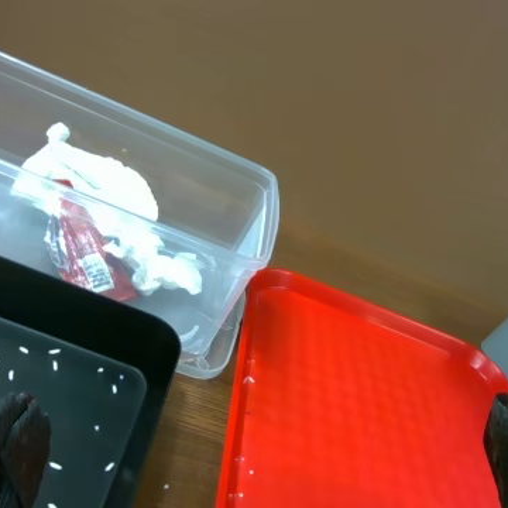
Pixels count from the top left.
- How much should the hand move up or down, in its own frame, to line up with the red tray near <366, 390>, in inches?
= down: 8.1
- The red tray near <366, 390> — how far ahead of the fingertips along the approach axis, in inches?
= 9.2
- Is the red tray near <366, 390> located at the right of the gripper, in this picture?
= Yes
